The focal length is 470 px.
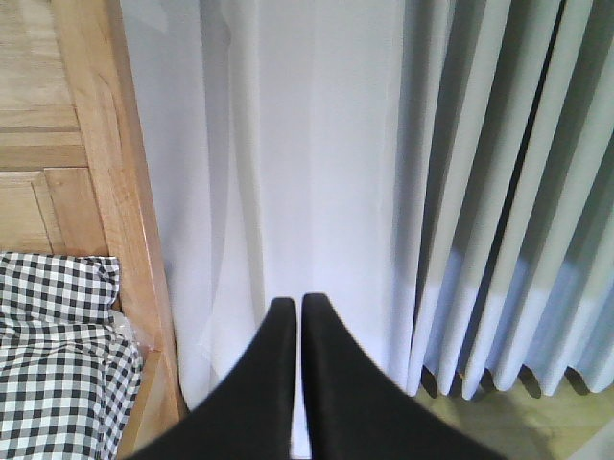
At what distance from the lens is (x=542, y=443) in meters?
1.141

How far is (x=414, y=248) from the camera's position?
38.32 inches

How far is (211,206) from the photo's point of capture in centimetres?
83.7

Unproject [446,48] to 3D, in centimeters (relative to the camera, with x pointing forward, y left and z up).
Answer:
(78.8, -24.7, 26.8)

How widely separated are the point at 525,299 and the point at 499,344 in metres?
0.170

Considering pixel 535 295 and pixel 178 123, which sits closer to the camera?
pixel 178 123

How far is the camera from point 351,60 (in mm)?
720

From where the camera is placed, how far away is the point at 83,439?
550mm

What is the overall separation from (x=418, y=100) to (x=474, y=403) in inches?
33.16

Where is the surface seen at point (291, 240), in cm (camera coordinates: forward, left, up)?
(81.5, 1.0, -5.2)

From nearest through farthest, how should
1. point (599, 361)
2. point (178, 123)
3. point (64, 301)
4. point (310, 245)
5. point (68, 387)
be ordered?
1. point (68, 387)
2. point (64, 301)
3. point (178, 123)
4. point (310, 245)
5. point (599, 361)

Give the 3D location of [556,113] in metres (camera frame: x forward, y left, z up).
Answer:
(0.844, -0.459, 0.171)

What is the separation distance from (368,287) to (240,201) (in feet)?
0.943

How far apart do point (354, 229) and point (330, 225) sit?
0.043 meters

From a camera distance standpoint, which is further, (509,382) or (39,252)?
(509,382)

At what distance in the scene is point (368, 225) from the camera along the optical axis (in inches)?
32.63

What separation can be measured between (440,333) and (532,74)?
0.649 m

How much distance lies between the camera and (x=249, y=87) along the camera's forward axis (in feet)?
2.229

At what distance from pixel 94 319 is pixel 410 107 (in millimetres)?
629

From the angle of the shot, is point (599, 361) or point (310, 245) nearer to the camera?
point (310, 245)

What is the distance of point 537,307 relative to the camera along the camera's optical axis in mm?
1095

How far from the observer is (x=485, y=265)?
103.8cm

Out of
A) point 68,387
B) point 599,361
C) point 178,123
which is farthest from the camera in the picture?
point 599,361
